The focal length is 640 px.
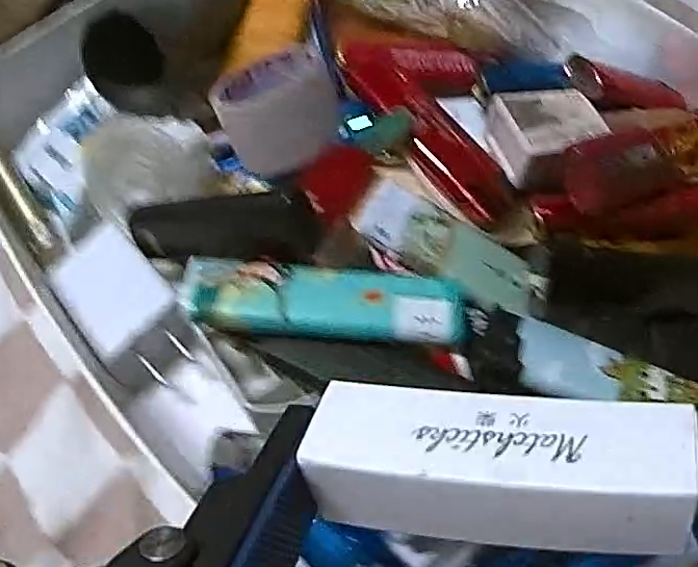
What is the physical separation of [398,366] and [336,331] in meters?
0.020

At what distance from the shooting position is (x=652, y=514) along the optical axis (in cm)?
8.5

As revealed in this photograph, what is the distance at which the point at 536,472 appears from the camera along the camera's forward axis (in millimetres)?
90

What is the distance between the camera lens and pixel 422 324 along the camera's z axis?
0.585 feet

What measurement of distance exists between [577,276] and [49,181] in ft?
0.682

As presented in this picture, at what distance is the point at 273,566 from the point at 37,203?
203mm

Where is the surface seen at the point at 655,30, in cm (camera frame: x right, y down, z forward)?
(13.9, -11.9, 25.6)

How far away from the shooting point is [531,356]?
174mm

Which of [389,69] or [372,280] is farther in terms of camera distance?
[389,69]

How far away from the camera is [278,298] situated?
7.10 inches

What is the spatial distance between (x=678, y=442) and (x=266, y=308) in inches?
4.67

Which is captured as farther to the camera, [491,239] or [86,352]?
[491,239]

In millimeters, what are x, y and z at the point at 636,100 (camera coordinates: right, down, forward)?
(116, -76, 235)

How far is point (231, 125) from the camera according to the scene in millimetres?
219

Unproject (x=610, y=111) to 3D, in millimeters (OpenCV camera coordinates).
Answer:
(100, -68, 228)

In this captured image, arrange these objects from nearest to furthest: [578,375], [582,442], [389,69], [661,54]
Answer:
[582,442] < [578,375] < [389,69] < [661,54]

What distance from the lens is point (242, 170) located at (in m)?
0.236

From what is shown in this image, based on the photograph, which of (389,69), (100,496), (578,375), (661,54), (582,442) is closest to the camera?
(582,442)

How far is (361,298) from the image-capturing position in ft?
0.595

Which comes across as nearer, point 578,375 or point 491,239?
point 578,375

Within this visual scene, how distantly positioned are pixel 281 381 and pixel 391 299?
41mm

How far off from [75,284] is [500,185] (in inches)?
6.02

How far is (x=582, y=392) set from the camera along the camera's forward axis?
169 millimetres
